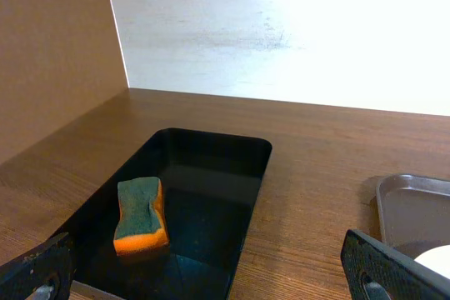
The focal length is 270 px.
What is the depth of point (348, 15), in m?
0.493
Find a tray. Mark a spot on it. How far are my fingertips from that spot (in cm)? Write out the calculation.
Where the fingertips would meet: at (208, 246), depth ≈ 9.5 cm
Tray: at (207, 165), depth ≈ 42.6 cm
Ahead = object depth - fingertip depth = 42.6 - 9.5 = 33.1 cm
Right of the fingertips ≈ -0.5 cm
Down from the fingertips ≈ -1.1 cm
Total distance = sqrt(ahead^2 + right^2 + down^2) = sqrt(33.1^2 + (-0.5)^2 + (-1.1)^2) = 33.1 cm
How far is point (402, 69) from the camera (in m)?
0.506
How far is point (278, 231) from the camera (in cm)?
31.1
